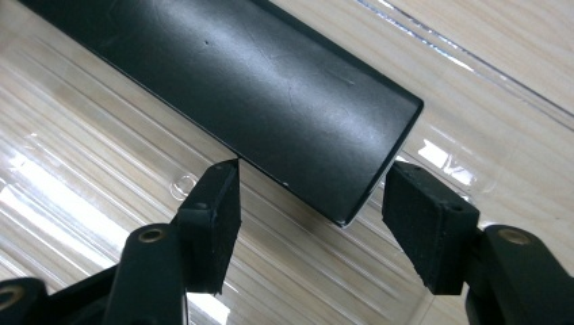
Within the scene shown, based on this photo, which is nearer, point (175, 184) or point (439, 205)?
point (439, 205)

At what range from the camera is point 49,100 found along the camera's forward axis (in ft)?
0.50

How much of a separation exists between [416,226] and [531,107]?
0.428ft

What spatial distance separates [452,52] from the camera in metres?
0.16

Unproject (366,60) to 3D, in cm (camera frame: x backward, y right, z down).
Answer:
(-16.0, 4.3, -5.5)

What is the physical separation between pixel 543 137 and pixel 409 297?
0.11 meters

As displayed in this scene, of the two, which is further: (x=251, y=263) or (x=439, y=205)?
(x=251, y=263)

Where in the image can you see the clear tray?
[81,148]

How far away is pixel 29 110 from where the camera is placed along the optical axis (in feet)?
0.49

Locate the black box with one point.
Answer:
(257, 81)

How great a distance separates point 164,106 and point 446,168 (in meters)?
0.15

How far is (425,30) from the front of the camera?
0.536 ft

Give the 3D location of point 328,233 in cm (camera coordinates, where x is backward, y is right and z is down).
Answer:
(-14.4, 2.0, 3.5)

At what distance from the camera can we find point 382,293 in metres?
0.14

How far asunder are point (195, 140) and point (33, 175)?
8.2 centimetres

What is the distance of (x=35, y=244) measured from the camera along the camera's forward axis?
0.462ft

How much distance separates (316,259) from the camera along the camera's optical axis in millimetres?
142

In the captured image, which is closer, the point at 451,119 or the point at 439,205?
the point at 439,205

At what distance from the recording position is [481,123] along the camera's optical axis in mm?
155
